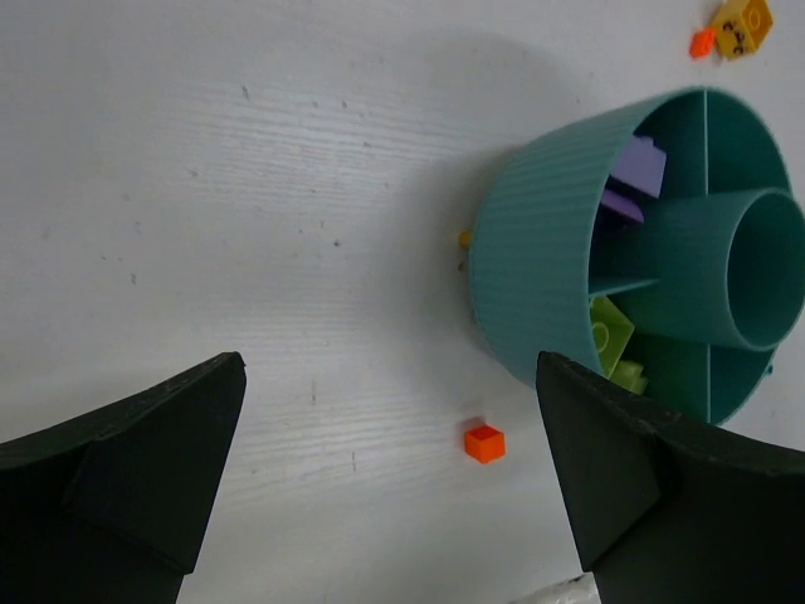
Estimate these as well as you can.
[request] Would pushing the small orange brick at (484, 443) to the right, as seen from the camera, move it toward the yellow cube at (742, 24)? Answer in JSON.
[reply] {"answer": "yes"}
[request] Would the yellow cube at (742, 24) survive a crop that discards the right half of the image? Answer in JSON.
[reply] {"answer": "no"}
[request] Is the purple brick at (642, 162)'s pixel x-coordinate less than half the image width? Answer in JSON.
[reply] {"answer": "no"}
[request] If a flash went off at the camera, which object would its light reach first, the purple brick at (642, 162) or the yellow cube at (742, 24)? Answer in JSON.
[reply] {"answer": "the purple brick"}
